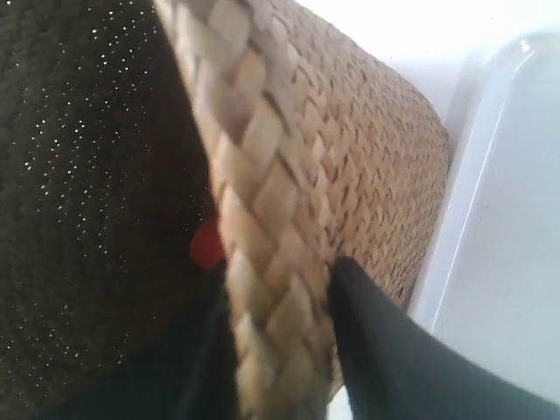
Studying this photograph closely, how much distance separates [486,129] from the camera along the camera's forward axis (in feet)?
0.834

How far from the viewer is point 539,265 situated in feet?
0.785

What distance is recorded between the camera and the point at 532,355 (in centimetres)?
24.0

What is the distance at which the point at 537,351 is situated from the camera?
23.9 centimetres

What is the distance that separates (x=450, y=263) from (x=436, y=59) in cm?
12.7

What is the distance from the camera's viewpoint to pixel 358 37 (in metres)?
0.297

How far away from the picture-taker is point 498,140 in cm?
25.1

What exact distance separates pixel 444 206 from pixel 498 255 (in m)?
0.040

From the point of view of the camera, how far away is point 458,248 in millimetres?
261

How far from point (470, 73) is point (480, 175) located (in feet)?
0.200

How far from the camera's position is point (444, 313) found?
0.866ft

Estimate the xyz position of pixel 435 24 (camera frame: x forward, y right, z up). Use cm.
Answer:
(27.2, 9.8, 10.6)

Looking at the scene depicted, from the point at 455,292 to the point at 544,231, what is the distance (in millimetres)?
60

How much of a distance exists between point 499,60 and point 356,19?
97 millimetres

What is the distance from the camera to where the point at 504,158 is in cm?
24.9

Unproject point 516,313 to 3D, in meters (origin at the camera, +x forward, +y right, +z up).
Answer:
(0.244, 0.134, -0.068)

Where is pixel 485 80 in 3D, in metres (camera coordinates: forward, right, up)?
(0.255, 0.121, 0.066)

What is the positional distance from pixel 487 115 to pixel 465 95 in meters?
0.017
